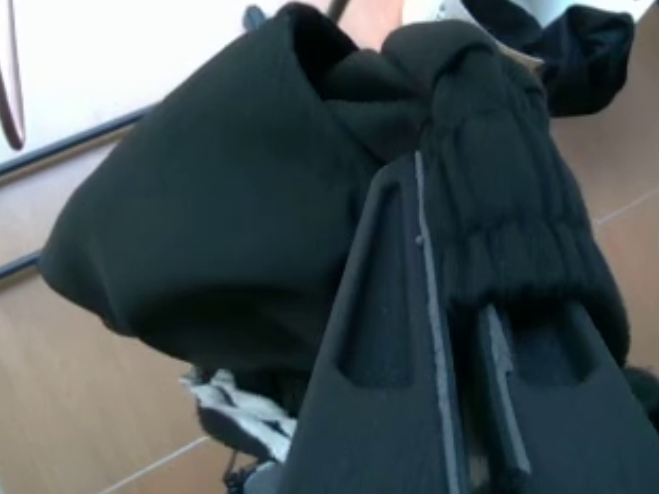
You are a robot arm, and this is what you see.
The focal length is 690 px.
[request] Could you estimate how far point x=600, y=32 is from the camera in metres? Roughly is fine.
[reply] Estimated at 1.2 m.
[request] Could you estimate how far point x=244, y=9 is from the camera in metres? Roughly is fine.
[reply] Estimated at 1.6 m.
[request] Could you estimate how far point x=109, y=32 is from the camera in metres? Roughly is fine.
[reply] Estimated at 1.5 m.
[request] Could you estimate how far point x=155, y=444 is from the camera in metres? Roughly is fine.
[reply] Estimated at 1.4 m.
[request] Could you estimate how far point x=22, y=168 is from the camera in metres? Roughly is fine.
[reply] Estimated at 1.4 m.
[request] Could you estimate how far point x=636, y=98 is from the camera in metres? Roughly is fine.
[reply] Estimated at 1.7 m.
